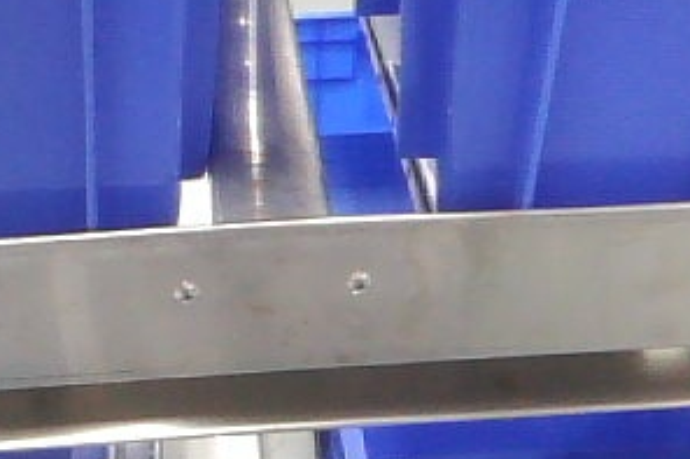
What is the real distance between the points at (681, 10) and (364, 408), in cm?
18.8
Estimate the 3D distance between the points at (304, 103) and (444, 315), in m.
0.093
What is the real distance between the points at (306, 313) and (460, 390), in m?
0.086
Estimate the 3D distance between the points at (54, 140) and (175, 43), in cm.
5.2
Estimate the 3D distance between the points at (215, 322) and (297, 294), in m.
0.029
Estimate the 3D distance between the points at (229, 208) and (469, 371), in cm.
13.0
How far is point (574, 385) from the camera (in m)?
0.439
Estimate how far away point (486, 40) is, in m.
0.349
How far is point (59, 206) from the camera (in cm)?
37.3
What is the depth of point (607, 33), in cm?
35.2
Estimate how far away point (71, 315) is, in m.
0.380
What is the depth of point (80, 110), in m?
0.354
